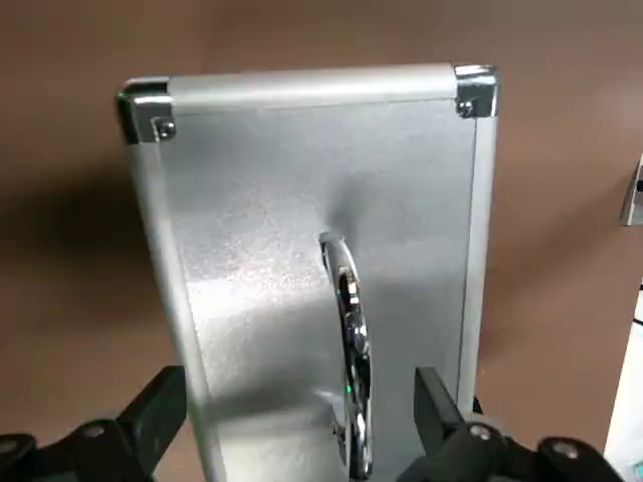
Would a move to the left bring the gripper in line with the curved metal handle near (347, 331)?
No

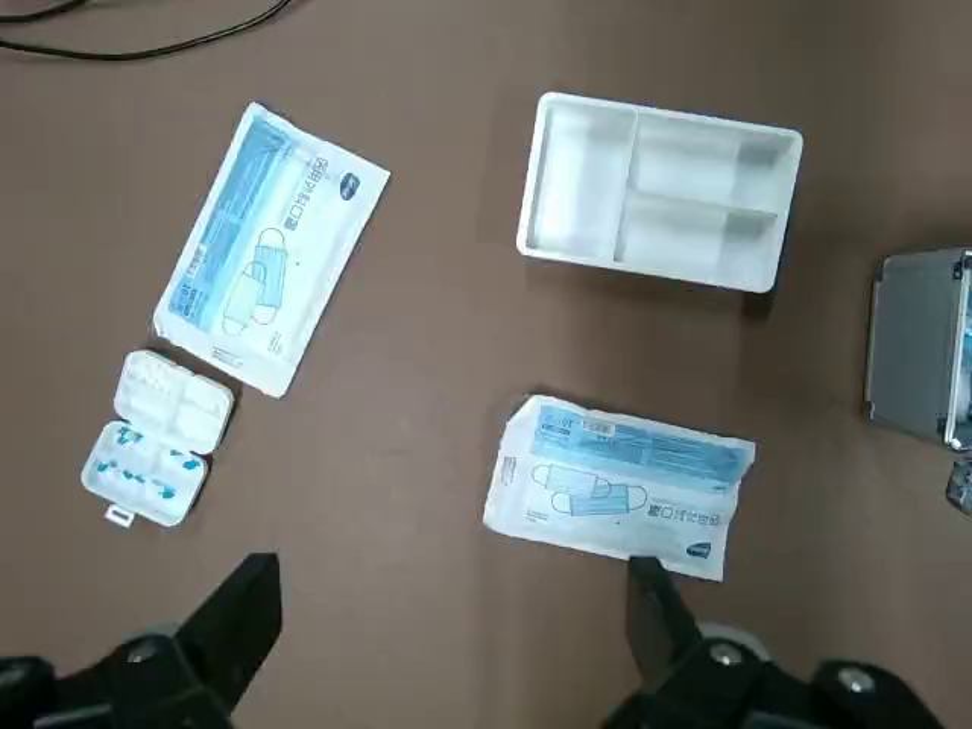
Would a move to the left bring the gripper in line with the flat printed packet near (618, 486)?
No

